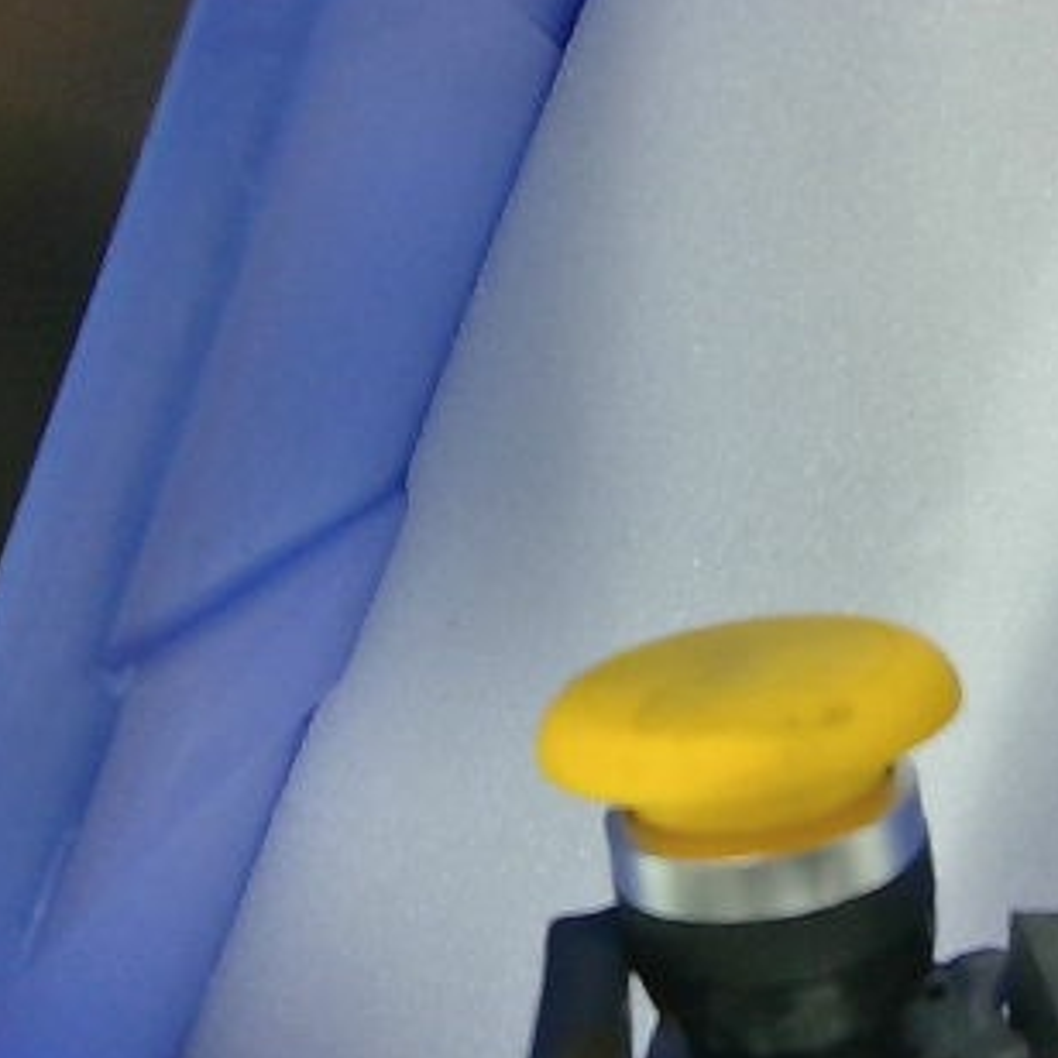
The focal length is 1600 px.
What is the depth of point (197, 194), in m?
0.14
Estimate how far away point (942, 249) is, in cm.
24.5
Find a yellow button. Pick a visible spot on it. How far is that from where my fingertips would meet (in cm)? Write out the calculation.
Where the fingertips would meet: at (818, 1008), depth ≈ 16.0 cm
Yellow button: at (743, 733), depth ≈ 14.6 cm
Forward = object depth - fingertip depth = 14.6 - 16.0 = -1.4 cm
Right of the fingertips ≈ -0.8 cm
Down from the fingertips ≈ -3.0 cm
Straight-line distance = sqrt(forward^2 + right^2 + down^2) = sqrt((-1.4)^2 + (-0.8)^2 + (-3.0)^2) = 3.4 cm
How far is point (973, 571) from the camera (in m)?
0.25
